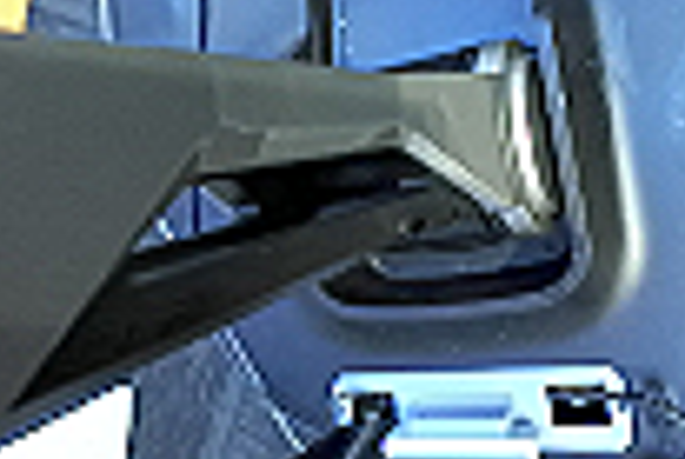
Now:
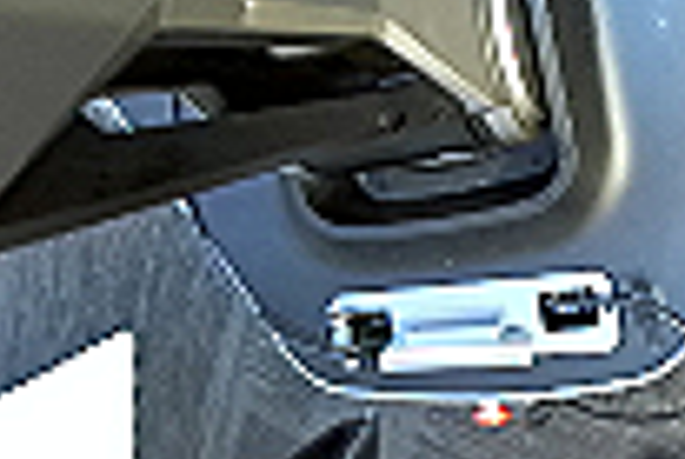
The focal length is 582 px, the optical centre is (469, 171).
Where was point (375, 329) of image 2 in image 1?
[380, 411]
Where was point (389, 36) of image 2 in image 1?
[410, 143]
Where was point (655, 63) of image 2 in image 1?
[670, 160]
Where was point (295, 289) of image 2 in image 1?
[301, 365]
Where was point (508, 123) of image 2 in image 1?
[522, 216]
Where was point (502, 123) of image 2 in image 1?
[515, 217]
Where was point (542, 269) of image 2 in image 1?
[550, 360]
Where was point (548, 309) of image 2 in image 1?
[556, 402]
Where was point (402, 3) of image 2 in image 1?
[426, 112]
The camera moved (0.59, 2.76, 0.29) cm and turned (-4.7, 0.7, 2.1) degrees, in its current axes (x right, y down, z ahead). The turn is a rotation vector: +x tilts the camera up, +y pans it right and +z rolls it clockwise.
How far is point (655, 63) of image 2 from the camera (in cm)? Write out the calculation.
Match in image 1: (670, 160)
Lens distortion: small
With the camera's turn undone = (670, 160) rotated by (4.7, -0.7, -2.1) degrees = (662, 105)
Shift in y = 105 − 63 = 42 px
Pixels from centre = 105 − 171 = -66 px
Depth = (focal length × move down − pixels from centre × move ahead) ÷ shift = (582 × 2.76 − (-66) × 0.29) ÷ 42 = (1606.32 − (-19.14)) ÷ 42 = 1625.46 ÷ 42 = 38.7 cm
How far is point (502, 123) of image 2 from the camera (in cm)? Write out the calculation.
Match in image 1: (515, 217)
Lens distortion: small
With the camera's turn undone = (515, 217) rotated by (4.7, -0.7, -2.1) degrees = (508, 168)
Shift in y = 168 − 123 = 45 px
Pixels from centre = 168 − 171 = -3 px
Depth = (focal length × move down − pixels from centre × move ahead) ÷ shift = (582 × 2.76 − (-3) × 0.29) ÷ 45 = (1606.32 − (-0.87)) ÷ 45 = 1607.19 ÷ 45 = 35.7 cm
